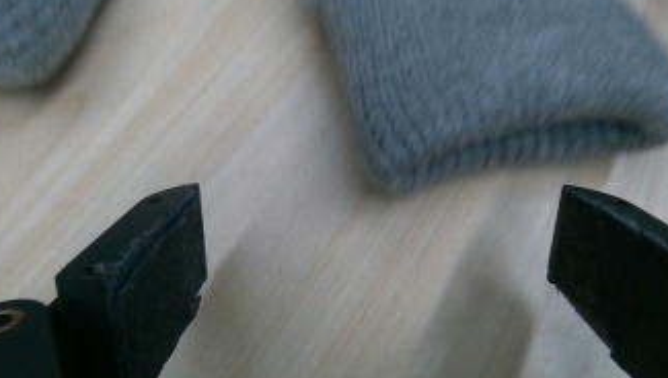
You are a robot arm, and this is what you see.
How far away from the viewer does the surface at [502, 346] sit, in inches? The surface at [502, 346] sits about 4 in away.
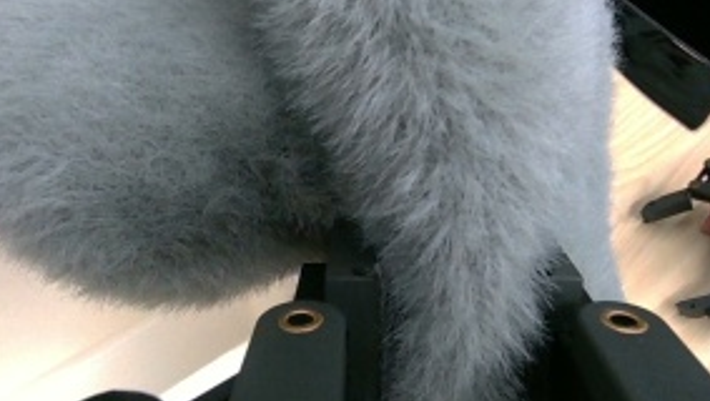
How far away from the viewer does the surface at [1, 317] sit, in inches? The surface at [1, 317] sits about 11 in away.
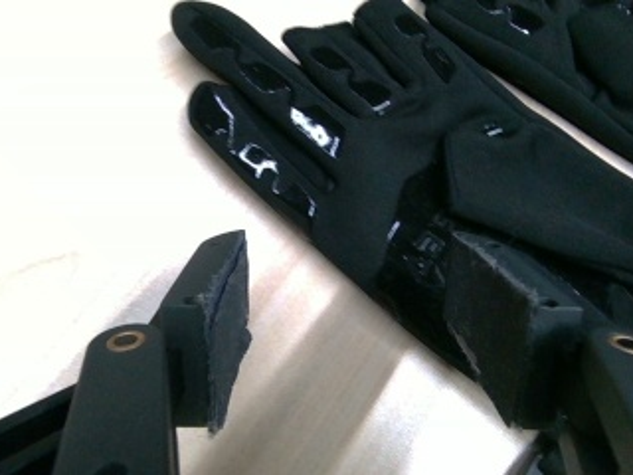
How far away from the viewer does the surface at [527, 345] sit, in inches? The surface at [527, 345] sits about 3 in away.
